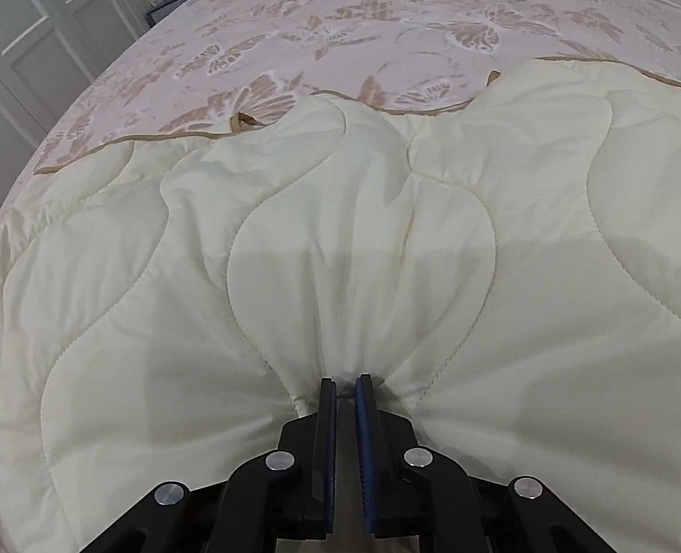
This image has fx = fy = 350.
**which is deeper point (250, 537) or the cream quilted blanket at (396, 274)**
cream quilted blanket at (396, 274)

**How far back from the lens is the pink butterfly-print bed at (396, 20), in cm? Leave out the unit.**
31.1

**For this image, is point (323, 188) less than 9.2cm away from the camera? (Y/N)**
N

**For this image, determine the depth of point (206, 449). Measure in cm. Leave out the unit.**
10.7

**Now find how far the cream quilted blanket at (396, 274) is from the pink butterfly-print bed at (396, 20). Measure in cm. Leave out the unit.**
33.4

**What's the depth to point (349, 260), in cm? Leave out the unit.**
13.3

